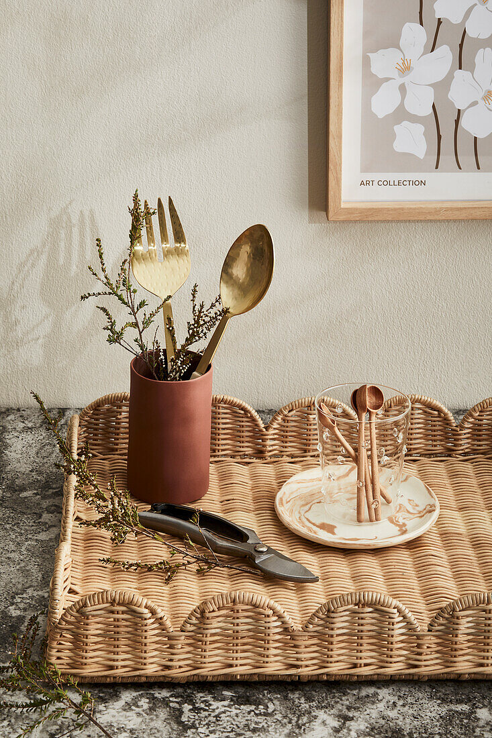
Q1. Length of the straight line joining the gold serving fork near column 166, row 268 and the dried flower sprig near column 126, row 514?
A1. 26.6 cm

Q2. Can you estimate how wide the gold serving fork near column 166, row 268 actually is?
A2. 5.7 cm

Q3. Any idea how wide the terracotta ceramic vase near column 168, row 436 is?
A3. 7.5 cm

